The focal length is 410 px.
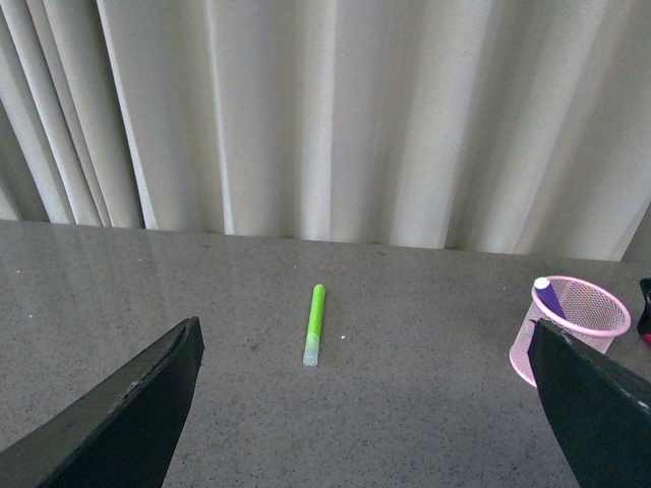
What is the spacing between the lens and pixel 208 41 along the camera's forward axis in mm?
523

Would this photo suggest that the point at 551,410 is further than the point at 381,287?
No

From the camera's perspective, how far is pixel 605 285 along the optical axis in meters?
0.620

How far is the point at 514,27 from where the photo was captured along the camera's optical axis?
0.522 metres

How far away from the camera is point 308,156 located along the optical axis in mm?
622

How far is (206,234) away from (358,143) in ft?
1.001

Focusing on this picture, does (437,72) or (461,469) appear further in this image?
(437,72)

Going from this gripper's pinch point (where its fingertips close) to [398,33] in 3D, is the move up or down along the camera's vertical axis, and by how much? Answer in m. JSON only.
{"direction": "up", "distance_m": 0.303}

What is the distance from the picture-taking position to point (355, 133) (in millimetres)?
589

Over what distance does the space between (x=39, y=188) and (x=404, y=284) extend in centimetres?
63.2

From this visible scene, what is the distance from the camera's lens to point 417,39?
527mm

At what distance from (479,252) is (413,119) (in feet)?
0.845

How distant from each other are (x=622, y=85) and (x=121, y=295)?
0.744 metres

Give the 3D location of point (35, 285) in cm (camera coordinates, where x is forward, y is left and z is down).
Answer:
(55.8, 40.2, 4.9)

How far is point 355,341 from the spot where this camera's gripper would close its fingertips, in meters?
0.397

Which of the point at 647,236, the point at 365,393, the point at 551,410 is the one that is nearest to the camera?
the point at 551,410

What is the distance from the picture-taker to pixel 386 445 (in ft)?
1.211

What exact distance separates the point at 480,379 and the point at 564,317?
11.1 cm

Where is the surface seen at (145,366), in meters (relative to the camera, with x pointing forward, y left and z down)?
(0.079, 0.035, 0.023)

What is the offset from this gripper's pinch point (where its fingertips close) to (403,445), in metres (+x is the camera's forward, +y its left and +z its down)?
(0.268, -0.063, 0.159)

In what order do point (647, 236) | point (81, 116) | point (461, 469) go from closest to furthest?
point (461, 469) < point (81, 116) < point (647, 236)

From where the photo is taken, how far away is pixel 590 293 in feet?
1.455

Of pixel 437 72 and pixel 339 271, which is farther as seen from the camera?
pixel 339 271

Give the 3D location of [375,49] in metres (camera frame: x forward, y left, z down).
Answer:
(0.530, -0.067, -0.263)

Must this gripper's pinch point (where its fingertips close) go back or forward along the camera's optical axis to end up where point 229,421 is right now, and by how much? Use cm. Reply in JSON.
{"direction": "forward", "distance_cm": 28.2}

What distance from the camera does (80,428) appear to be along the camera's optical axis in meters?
0.063

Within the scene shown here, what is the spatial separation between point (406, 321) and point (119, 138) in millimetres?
507
